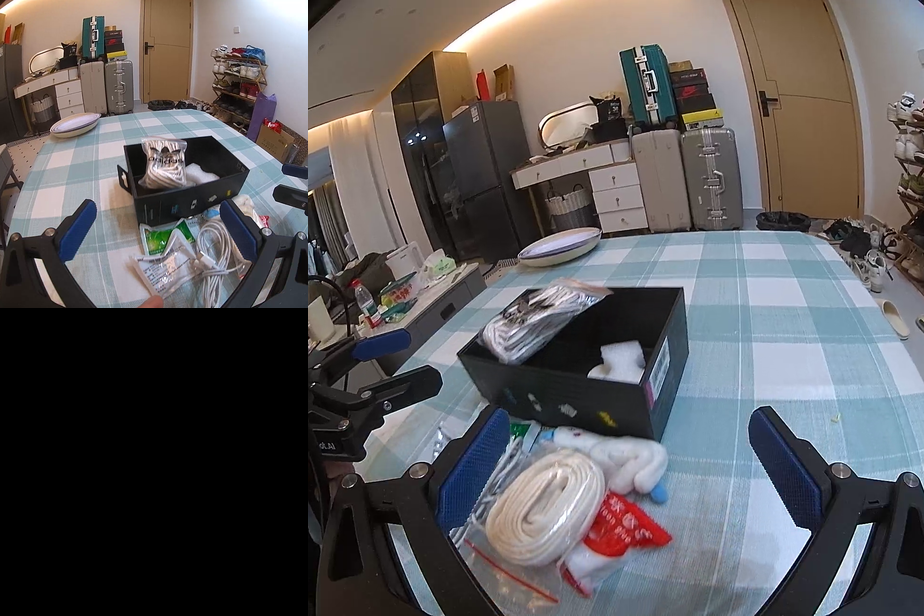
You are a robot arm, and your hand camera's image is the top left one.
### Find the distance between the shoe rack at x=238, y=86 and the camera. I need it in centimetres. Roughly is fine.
Around 133 cm.

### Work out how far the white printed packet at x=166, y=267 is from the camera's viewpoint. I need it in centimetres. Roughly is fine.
Around 13 cm.

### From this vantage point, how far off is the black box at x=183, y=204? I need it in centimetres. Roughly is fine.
Around 18 cm.

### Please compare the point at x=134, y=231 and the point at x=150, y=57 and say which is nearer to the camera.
The point at x=134, y=231.

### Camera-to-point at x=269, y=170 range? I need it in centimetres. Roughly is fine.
Around 30 cm.

